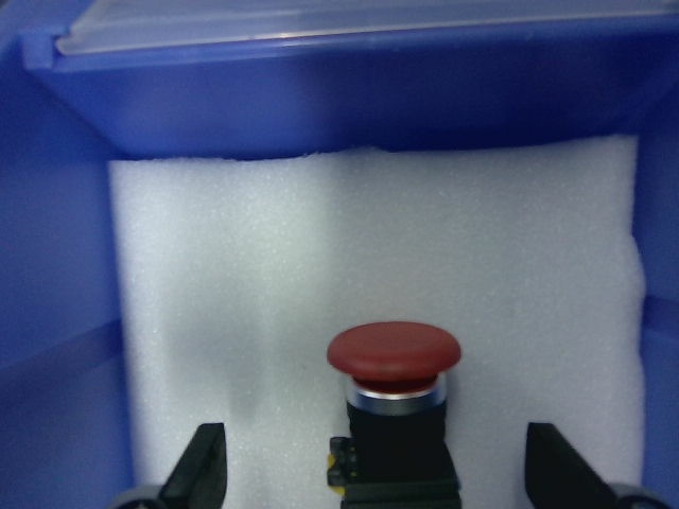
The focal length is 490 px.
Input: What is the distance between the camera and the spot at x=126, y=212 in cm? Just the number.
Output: 17.3
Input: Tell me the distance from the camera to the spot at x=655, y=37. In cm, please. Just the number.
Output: 12.6
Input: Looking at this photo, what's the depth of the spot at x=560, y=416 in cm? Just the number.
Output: 17.2
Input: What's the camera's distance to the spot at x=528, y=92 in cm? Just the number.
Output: 14.5
